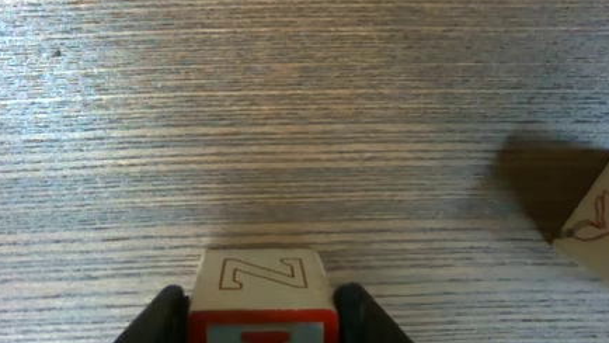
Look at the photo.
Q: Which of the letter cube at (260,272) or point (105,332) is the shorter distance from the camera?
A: The letter cube at (260,272)
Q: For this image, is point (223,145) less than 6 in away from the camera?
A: Yes
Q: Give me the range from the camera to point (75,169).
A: 10.9 cm
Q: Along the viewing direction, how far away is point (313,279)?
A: 9.6 cm
